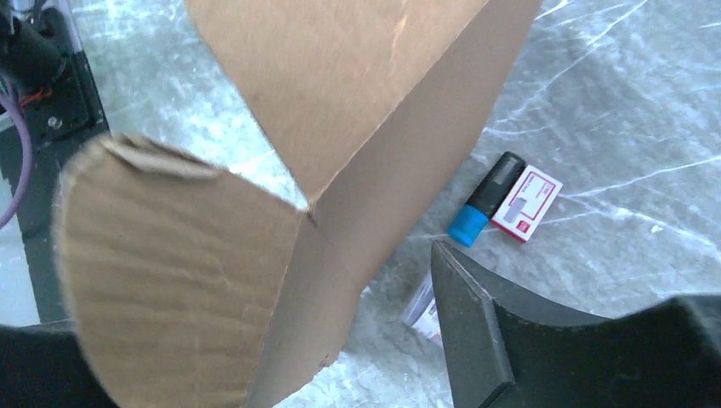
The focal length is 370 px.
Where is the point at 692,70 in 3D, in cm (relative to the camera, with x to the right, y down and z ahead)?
(34.7, -14.1, 39.0)

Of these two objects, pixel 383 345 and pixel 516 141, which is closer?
pixel 383 345

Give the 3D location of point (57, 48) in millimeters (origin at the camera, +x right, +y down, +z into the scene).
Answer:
(-379, -188, 446)

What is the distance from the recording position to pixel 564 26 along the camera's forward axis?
419mm

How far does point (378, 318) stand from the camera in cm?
34.1

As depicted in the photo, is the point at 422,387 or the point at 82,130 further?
the point at 82,130

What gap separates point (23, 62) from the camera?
0.40 m

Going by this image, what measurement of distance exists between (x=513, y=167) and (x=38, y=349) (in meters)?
0.37

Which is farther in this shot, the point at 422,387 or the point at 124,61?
the point at 124,61

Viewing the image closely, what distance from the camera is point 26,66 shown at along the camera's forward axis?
16.07 inches

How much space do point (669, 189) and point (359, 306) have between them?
321 millimetres

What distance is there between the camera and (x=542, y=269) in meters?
0.34

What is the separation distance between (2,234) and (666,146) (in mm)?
703

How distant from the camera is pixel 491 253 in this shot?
35.0cm

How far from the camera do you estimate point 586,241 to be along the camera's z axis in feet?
1.14

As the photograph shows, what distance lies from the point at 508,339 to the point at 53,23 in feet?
2.13

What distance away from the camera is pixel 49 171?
41.4cm

